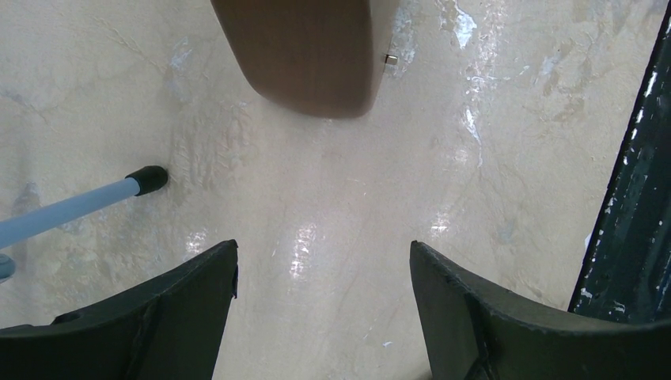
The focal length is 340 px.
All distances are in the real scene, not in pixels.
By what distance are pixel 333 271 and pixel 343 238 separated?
1.17 inches

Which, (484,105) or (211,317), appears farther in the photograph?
(484,105)

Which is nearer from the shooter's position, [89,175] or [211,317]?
[211,317]

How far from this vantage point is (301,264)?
0.918ft

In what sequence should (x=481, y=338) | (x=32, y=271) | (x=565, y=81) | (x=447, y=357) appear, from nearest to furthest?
1. (x=481, y=338)
2. (x=447, y=357)
3. (x=565, y=81)
4. (x=32, y=271)

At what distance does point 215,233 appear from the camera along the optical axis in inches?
10.88

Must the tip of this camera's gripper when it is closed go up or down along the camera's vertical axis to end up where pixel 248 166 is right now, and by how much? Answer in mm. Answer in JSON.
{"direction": "up", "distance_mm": 45}

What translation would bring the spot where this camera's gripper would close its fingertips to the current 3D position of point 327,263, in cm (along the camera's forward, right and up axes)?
(13.1, -0.3, -3.3)

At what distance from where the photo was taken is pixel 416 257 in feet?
0.451

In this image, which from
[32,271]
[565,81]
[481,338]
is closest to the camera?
[481,338]

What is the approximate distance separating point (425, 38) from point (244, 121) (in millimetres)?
149

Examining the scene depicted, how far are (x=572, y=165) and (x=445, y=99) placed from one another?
11.3cm

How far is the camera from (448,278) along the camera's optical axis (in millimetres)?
100

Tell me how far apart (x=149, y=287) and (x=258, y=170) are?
180 mm

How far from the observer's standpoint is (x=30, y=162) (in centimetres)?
26.8

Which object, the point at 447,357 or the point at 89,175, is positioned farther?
the point at 89,175

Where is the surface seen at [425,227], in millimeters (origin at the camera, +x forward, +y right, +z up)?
(273, 68, -28)

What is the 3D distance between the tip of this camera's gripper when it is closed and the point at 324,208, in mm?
124

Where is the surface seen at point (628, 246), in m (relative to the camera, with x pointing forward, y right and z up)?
(0.270, 0.231, -0.043)

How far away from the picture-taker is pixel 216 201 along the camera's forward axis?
272 millimetres

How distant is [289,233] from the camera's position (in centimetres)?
27.5

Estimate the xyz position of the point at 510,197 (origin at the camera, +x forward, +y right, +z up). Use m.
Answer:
(0.268, 0.135, -0.004)

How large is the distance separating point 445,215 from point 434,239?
2.1 centimetres

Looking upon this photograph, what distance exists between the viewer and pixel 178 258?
0.280 metres

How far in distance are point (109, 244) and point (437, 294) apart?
280 mm

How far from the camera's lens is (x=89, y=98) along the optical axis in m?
0.259

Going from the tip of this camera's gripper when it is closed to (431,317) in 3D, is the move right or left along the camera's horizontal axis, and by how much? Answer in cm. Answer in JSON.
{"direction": "right", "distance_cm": 3.9}
